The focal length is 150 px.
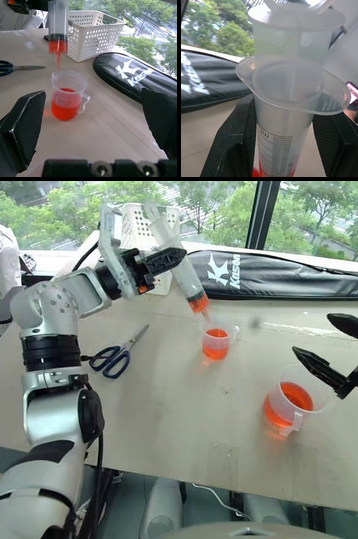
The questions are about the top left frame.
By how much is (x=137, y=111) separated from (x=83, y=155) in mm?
185

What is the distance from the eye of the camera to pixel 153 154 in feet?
0.945

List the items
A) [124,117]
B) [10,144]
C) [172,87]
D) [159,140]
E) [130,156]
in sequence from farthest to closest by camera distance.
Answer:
[172,87]
[124,117]
[130,156]
[159,140]
[10,144]

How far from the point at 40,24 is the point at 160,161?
109.8cm

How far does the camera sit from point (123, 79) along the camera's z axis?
43.6 centimetres

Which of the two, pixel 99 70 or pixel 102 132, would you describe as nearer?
pixel 102 132

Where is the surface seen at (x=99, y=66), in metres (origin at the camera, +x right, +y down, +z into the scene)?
(0.034, -0.069, 0.465)

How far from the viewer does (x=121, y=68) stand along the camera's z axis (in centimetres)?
49.1

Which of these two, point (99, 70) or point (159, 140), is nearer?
point (159, 140)

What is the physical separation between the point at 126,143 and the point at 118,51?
16.86 inches

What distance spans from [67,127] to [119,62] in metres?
0.314

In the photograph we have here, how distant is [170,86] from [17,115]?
48.0cm

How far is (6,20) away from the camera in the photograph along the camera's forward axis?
0.999 meters

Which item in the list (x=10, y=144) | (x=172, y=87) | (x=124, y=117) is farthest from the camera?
(x=172, y=87)

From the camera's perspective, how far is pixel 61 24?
0.788 ft

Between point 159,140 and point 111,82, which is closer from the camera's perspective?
point 159,140

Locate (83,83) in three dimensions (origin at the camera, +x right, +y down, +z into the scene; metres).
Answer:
(-0.010, -0.010, 0.309)

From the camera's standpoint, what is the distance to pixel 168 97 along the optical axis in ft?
0.258

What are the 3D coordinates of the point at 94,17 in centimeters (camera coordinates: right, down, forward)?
(2.6, -31.3, 63.3)

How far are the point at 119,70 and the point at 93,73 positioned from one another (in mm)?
85

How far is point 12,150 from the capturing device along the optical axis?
6.0 centimetres

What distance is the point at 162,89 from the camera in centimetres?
43.3

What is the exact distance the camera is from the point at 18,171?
0.219 feet
